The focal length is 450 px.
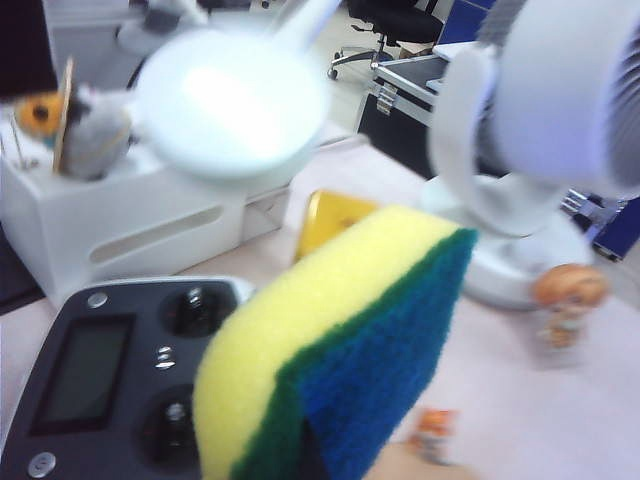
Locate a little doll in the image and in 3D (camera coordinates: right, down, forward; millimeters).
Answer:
(565,305), at (216, 59, 416)

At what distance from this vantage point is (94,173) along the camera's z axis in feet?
1.035

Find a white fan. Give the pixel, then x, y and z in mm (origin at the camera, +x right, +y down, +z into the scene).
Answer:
[540, 131], at (178, -92, 383)

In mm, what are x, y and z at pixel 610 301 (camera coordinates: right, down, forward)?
(341, 73, 552)

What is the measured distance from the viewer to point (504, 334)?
18.47 inches

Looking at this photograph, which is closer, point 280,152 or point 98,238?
point 280,152

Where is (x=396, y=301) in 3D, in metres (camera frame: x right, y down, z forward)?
(0.016, 0.014, 0.105)

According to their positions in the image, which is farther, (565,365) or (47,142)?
(565,365)

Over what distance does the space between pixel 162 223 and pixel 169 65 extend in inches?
9.37

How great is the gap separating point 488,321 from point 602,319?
15.3 centimetres

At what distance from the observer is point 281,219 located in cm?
51.2

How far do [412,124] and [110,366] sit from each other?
1.704 meters

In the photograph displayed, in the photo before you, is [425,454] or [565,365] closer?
[425,454]

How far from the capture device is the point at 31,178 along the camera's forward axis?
30.3cm

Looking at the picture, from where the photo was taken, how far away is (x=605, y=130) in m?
0.350

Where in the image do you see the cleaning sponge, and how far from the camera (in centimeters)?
(340, 345), 9.2 centimeters

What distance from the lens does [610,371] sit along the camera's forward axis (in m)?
0.463

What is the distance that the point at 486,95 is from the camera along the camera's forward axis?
0.403 meters

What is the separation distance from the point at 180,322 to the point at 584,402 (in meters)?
0.371

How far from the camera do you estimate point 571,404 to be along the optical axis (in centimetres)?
42.0
